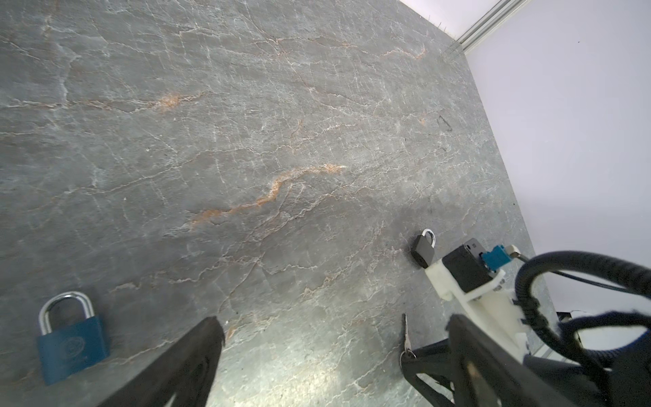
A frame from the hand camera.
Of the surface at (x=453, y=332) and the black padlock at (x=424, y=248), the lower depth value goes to the surface at (x=453, y=332).
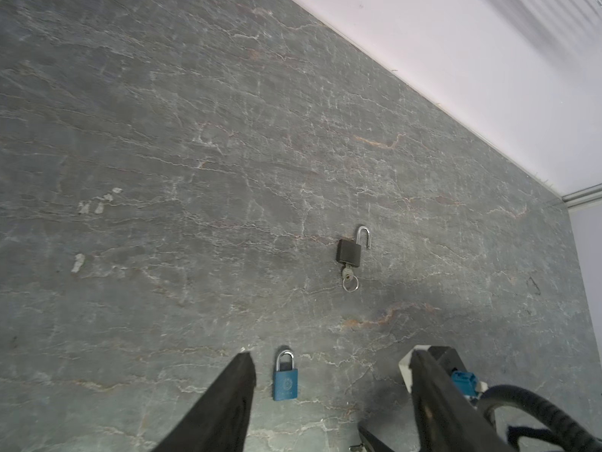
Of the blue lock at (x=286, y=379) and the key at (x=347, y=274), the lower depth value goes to the blue lock.
